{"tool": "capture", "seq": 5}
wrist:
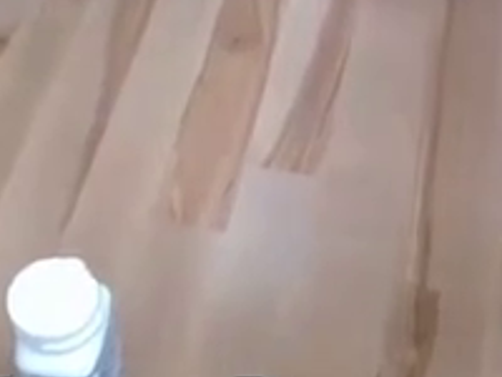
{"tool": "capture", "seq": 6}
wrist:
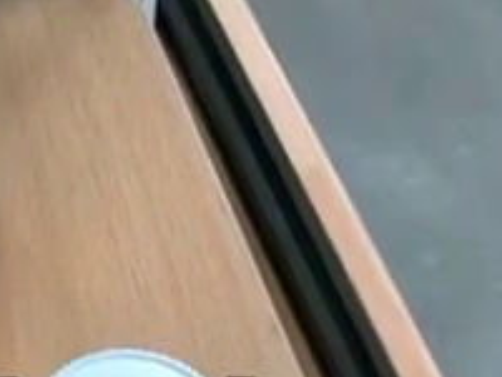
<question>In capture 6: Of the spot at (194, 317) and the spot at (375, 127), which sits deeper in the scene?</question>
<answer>the spot at (375, 127)</answer>
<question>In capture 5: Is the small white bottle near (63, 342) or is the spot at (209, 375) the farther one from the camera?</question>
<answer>the spot at (209, 375)</answer>
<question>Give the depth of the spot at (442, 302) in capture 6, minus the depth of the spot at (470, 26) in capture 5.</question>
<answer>71.2 cm</answer>
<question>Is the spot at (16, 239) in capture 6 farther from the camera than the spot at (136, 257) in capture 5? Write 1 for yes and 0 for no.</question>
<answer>0</answer>
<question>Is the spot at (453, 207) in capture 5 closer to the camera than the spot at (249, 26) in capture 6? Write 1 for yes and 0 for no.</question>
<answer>0</answer>
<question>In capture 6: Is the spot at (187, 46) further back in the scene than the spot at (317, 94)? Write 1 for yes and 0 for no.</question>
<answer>0</answer>
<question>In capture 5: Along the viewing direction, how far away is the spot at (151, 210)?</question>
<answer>46.5 cm</answer>
